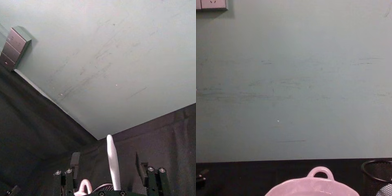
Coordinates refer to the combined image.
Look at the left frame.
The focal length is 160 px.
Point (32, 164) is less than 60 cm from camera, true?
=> no
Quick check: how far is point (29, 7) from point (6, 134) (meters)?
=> Just about 0.654 m.
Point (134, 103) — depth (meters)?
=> 0.814 m from the camera.
